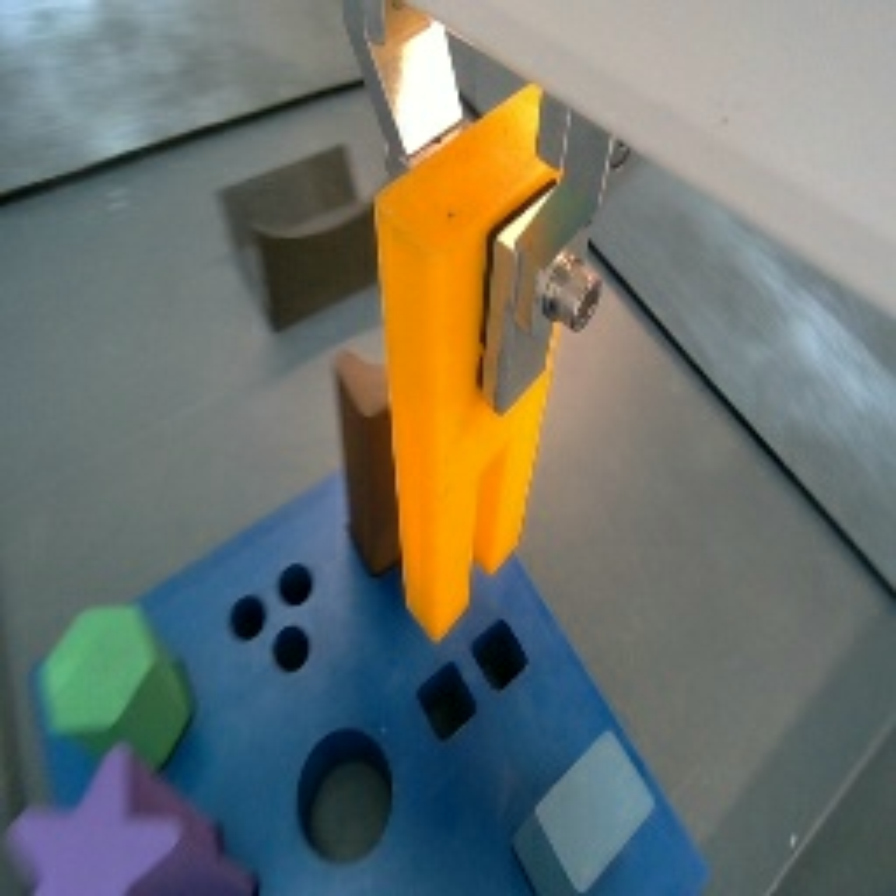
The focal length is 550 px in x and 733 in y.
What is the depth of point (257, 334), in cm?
43.5
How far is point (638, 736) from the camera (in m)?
0.31
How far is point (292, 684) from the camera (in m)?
0.27
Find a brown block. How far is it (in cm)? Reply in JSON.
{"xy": [362, 386], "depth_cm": 22.0}
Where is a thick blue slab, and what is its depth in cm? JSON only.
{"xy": [460, 799], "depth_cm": 24.7}
